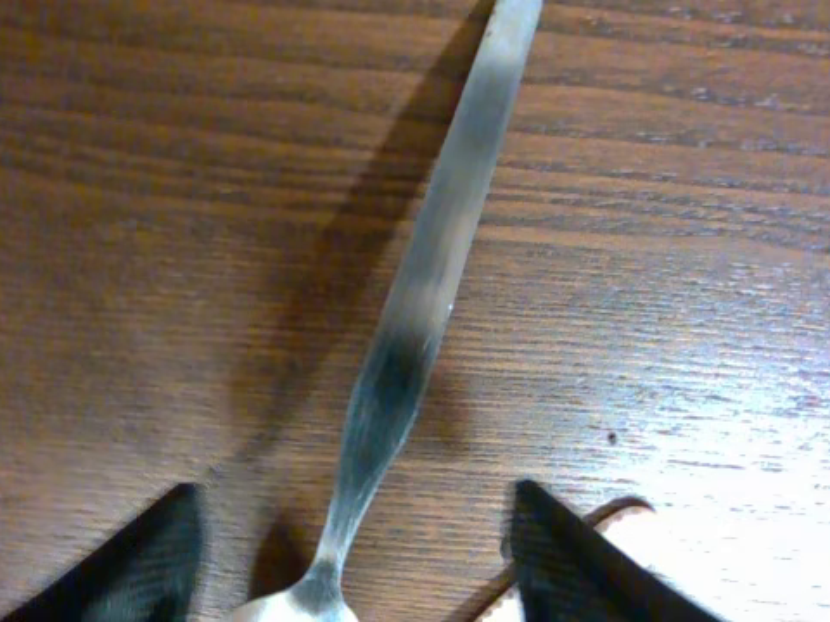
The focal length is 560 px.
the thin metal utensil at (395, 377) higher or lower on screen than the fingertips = Higher.
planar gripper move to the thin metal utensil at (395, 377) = Right 7 mm / up 16 mm.
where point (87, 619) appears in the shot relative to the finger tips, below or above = Below.
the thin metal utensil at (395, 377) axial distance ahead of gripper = 17 mm.
